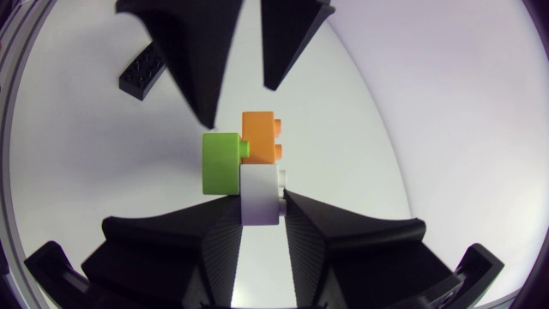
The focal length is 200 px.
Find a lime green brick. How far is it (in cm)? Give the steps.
Position in the image: (226, 149)
Edge pixels: (202, 163), (239, 163)
Size in the image = 239 - 202 = 37 px
Actual size ~ 2.2 cm
Depth = focal length * actual size / size in the image = 200 * 2.2 / 37 = 11.9 cm
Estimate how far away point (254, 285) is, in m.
0.166
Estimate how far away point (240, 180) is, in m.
0.112
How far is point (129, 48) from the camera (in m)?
0.166
